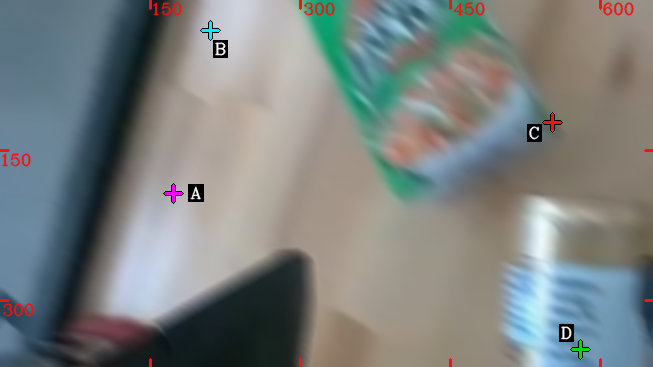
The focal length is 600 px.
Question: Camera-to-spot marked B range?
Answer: approximately 37.8cm

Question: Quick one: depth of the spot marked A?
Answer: approximately 38.9cm

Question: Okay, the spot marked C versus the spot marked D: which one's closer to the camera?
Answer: the spot marked D

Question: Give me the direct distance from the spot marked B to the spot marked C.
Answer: approximately 21.9cm

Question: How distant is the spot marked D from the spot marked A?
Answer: approximately 26.9cm

